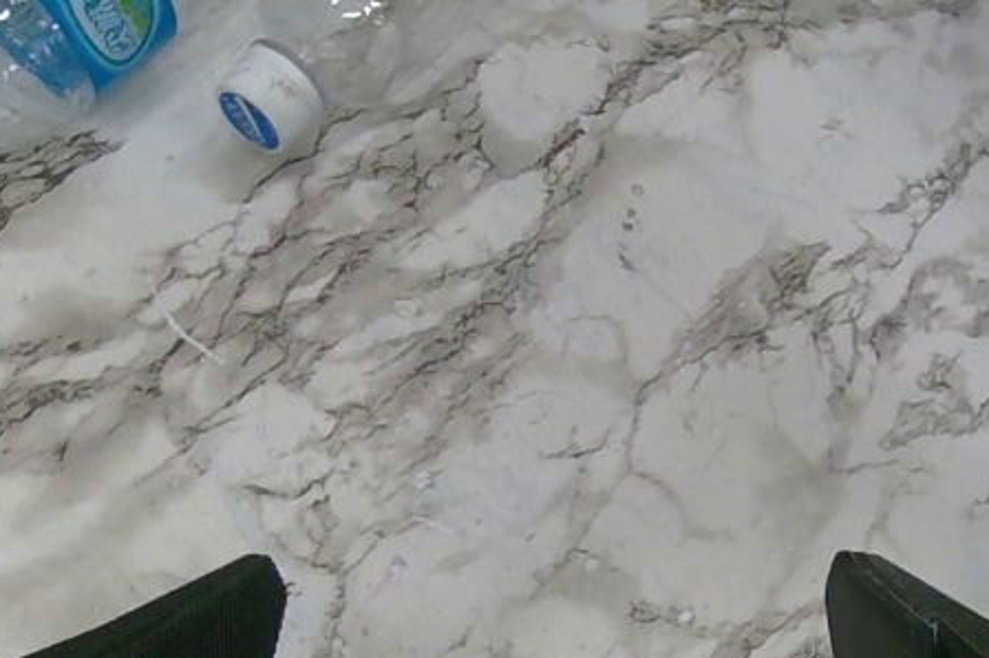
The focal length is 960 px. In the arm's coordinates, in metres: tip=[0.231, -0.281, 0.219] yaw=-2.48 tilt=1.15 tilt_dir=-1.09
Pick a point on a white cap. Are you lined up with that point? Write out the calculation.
White cap: pixel (268, 89)
Spot straight below the gripper: (348, 639)
Gap right in the image ≈ -0.044 m
Gap up in the image ≈ 0.179 m
Image right, in the arm's axes = (cos(yaw), sin(yaw)) = (cos(-2.48), sin(-2.48)) = (-0.789, -0.614)
Image up, in the arm's axes = (-sin(yaw), cos(yaw)) = (0.614, -0.789)
Move = gap right × image right + gap up × image up = -0.044 × (-0.789, -0.614) + 0.179 × (0.614, -0.789) = (0.145, -0.114) m
Target = tip + move = (0.231, -0.281) + (0.145, -0.114) = (0.376, -0.395) m
Distance to move = √(0.145² + (-0.114)²) = 0.184 m
Lined up (within 0.02 m)? 0.184 ≥ 0.02, so no
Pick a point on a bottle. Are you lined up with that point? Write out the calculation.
Bottle: pixel (20, 5)
Spot straight below the gripper: (348, 639)
Gap right in the image ≈ -0.116 m
Gap up in the image ≈ 0.182 m
Image right, in the arm's axes = (cos(yaw), sin(yaw)) = (cos(-2.48), sin(-2.48)) = (-0.789, -0.614)
Image up, in the arm's axes = (-sin(yaw), cos(yaw)) = (0.614, -0.789)
Move = gap right × image right + gap up × image up = -0.116 × (-0.789, -0.614) + 0.182 × (0.614, -0.789) = (0.203, -0.072) m
Target = tip + move = (0.231, -0.281) + (0.203, -0.072) = (0.434, -0.353) m
Distance to move = √(0.203² + (-0.072)²) = 0.215 m
Lined up (within 0.02 m)? 0.215 ≥ 0.02, so no
